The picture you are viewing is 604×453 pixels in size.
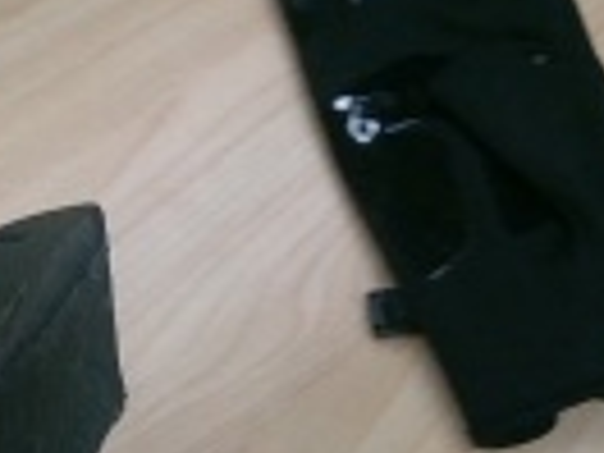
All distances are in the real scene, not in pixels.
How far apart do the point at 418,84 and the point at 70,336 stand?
0.739 feet

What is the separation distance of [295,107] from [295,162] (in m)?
0.020

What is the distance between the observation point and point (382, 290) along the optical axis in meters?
0.278

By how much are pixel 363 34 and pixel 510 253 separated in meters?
0.085

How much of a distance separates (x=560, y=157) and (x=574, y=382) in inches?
2.93

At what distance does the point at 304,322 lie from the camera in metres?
0.278

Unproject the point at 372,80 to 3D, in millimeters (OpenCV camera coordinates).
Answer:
(22, -44, 305)

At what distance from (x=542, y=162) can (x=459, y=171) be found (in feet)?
0.086

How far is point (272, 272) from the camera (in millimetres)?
284

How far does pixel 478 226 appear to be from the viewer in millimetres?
277

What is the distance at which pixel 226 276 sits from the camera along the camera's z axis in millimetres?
283

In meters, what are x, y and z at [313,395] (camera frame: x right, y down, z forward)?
(0.004, 0.046, 0.268)

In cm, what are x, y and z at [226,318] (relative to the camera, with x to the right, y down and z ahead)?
(-2.0, 2.6, 27.7)

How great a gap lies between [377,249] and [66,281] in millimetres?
201

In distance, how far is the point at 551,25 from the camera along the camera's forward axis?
322 millimetres

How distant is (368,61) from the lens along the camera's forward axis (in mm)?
307

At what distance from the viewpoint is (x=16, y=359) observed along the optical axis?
0.082 metres

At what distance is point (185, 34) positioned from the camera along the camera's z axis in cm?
32.2
